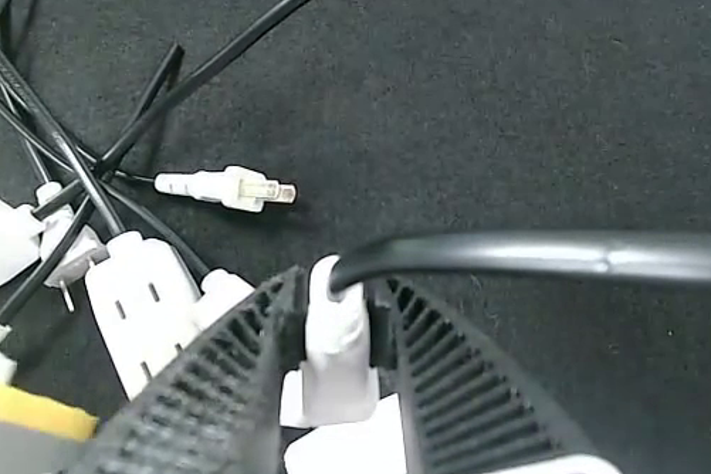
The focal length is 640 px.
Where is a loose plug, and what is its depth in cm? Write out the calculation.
Position in the image: (229, 188)
Opposite edges: (221, 204), (230, 166)
Span in the image = sqrt((230 - 221)^2 + (204 - 166)^2) = 39 px
Actual span ≈ 1.4 cm
Depth = focal length * actual span / span in the image = 640 * 1.4 / 39 = 23.0 cm
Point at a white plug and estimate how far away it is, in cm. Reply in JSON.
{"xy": [337, 361], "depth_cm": 11.7}
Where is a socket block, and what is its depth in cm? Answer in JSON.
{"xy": [152, 304], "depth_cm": 20.4}
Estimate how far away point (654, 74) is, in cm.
23.5
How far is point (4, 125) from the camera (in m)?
0.266
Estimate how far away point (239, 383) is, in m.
0.097
